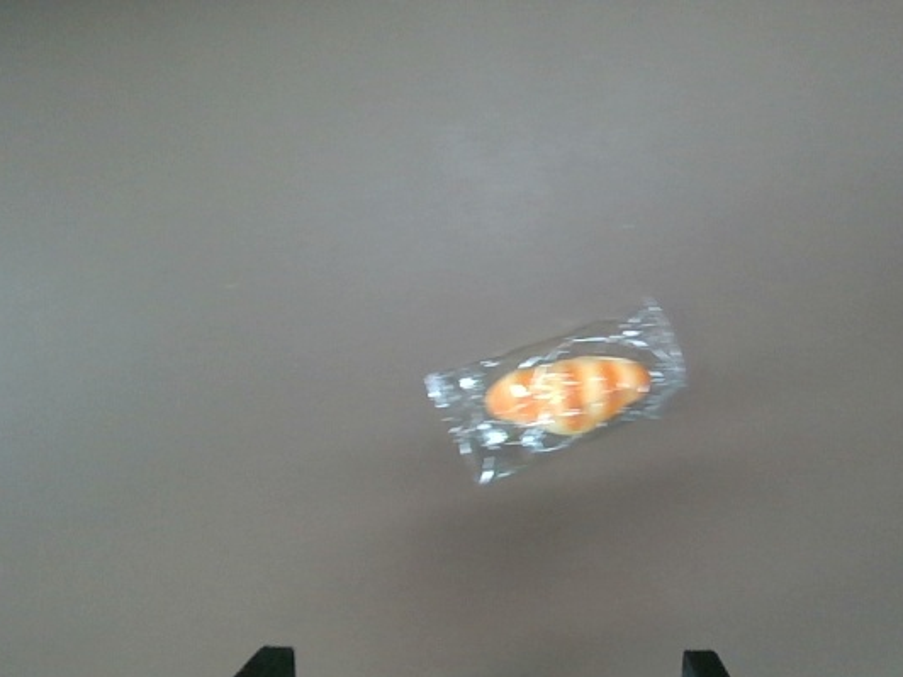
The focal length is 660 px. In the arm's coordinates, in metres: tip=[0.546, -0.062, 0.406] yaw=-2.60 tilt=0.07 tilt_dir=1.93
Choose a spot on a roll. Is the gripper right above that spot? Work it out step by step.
Roll: at (560, 392)
Going straight down, the gripper lands at: (520, 370)
Gap right in the image ~ 0.032 m
Gap up in the image ~ -0.018 m
Image right, in the arm's axes = (cos(yaw), sin(yaw)) = (cos(-2.60), sin(-2.60)) = (-0.857, -0.516)
Image up, in the arm's axes = (-sin(yaw), cos(yaw)) = (0.516, -0.857)
Move = gap right * image right + gap up * image up = 0.032 * (-0.857, -0.516) + (-0.018) * (0.516, -0.857) = (-0.037, -0.001) m
Target = tip + move = (0.546, -0.062) + (-0.037, -0.001) = (0.509, -0.063) m
Length of the move = sqrt((-0.037)**2 + (-0.001)**2) = 0.037 m
Lined up (within 0.02 m)? 0.037 >= 0.02, so no
